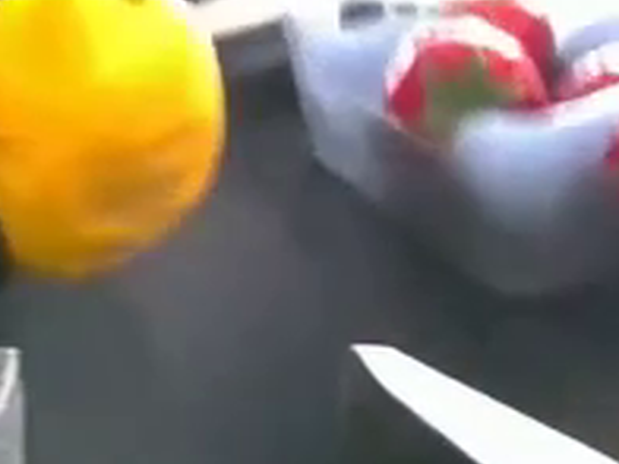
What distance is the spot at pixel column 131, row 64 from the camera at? I'd estimate 0.182 meters.
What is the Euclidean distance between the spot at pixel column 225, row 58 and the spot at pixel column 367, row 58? 0.132 meters
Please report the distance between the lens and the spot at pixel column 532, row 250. It's 0.405 meters away.
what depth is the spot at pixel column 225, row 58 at Around 0.627 meters.
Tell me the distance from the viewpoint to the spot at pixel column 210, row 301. That's 0.441 meters.
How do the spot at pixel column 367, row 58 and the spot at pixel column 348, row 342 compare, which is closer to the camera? The spot at pixel column 348, row 342.
